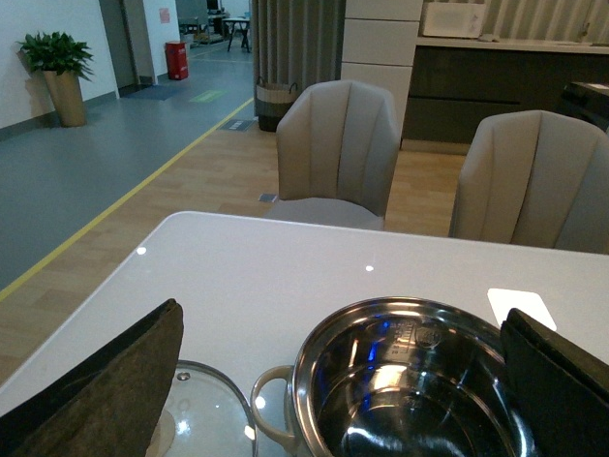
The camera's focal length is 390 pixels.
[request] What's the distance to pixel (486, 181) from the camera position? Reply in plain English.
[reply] Pixel (486, 181) is at a depth of 114.2cm.
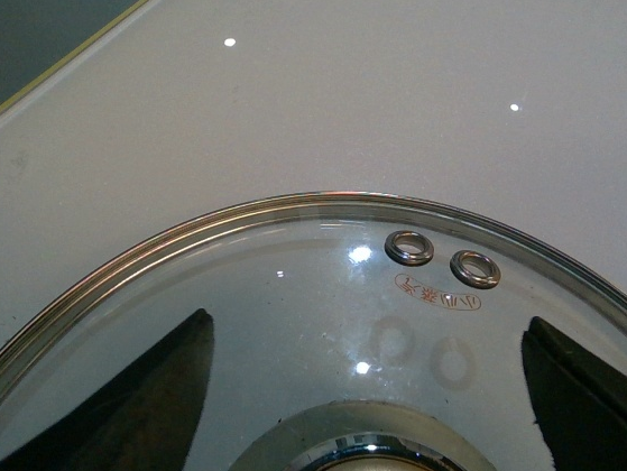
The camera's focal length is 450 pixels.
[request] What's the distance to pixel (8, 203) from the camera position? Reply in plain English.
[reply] Pixel (8, 203) is at a depth of 18.5cm.
